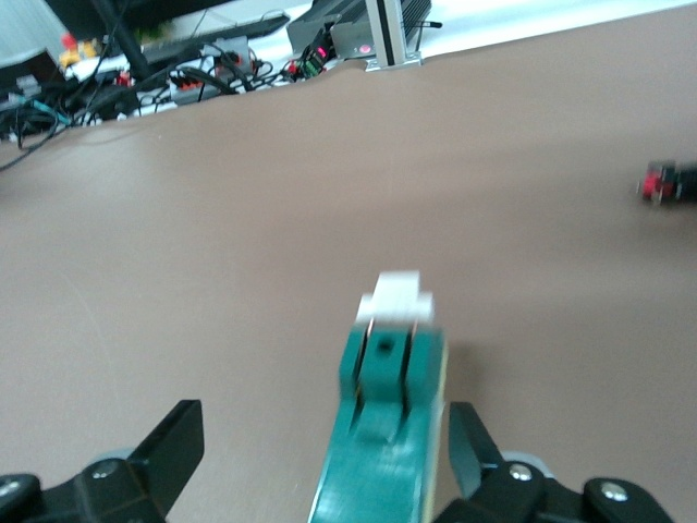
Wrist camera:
With the switch seen at (387,437) as zero, what's the depth of point (236,435)? Tell me briefly.
Depth difference is 5.7 cm.
Estimate the real-world distance between the switch seen at (387,437) and point (292,230). Tell me briefly.
Close to 22.9 cm.
Point (608,181) is how far from the camera? Tell me briefly.
31.6 cm, roughly.
